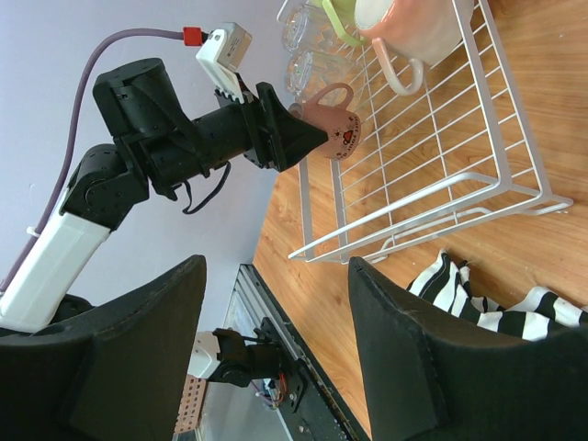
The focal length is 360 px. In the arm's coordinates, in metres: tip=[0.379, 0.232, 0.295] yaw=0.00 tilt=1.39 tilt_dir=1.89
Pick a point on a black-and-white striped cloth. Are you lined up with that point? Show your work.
Black-and-white striped cloth: at (544, 312)
Going straight down, the gripper lands at: (584, 301)
Offset right in the picture ≈ -0.027 m
Offset up in the picture ≈ -0.008 m
Picture right, in the arm's axes = (cos(yaw), sin(yaw)) = (cos(0.00), sin(0.00)) = (1.000, 0.000)
Picture up, in the arm's axes = (-sin(yaw), cos(yaw)) = (0.000, 1.000)
Move = offset right × picture right + offset up × picture up = -0.027 × (1.000, 0.000) + (-0.008) × (0.000, 1.000) = (-0.027, -0.008) m
New position = tip + move = (0.379, 0.232) + (-0.027, -0.008) = (0.352, 0.224) m
Distance to move = √((-0.027)² + (-0.008)²) = 0.028 m
Lined up (within 0.02 m)? 0.028 ≥ 0.02, so no
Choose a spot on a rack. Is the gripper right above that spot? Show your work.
Rack: at (446, 161)
Going straight down, the gripper lands at: (584, 301)
Offset right in the picture ≈ -0.099 m
Offset up in the picture ≈ 0.171 m
Picture right, in the arm's axes = (cos(yaw), sin(yaw)) = (cos(0.00), sin(0.00)) = (1.000, 0.000)
Picture up, in the arm's axes = (-sin(yaw), cos(yaw)) = (0.000, 1.000)
Move = offset right × picture right + offset up × picture up = -0.099 × (1.000, 0.000) + 0.171 × (0.000, 1.000) = (-0.099, 0.171) m
New position = tip + move = (0.379, 0.232) + (-0.099, 0.171) = (0.280, 0.403) m
Distance to move = √((-0.099)² + 0.171²) = 0.198 m
Lined up (within 0.02 m)? 0.198 ≥ 0.02, so no
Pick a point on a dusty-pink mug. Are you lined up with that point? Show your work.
Dusty-pink mug: at (342, 124)
Going straight down, the gripper lands at: (584, 301)
Offset right in the picture ≈ -0.179 m
Offset up in the picture ≈ 0.236 m
Picture right, in the arm's axes = (cos(yaw), sin(yaw)) = (cos(0.00), sin(0.00)) = (1.000, 0.000)
Picture up, in the arm's axes = (-sin(yaw), cos(yaw)) = (0.000, 1.000)
Move = offset right × picture right + offset up × picture up = -0.179 × (1.000, 0.000) + 0.236 × (0.000, 1.000) = (-0.179, 0.236) m
New position = tip + move = (0.379, 0.232) + (-0.179, 0.236) = (0.200, 0.468) m
Distance to move = √((-0.179)² + 0.236²) = 0.296 m
Lined up (within 0.02 m)? 0.296 ≥ 0.02, so no
